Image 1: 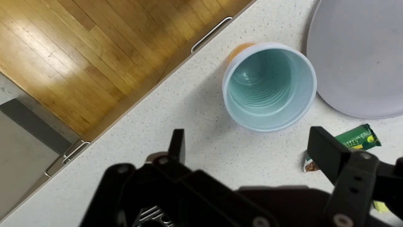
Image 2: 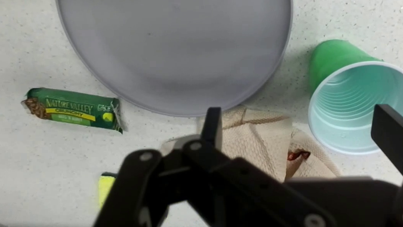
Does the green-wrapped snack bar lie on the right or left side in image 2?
left
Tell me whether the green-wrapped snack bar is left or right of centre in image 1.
right
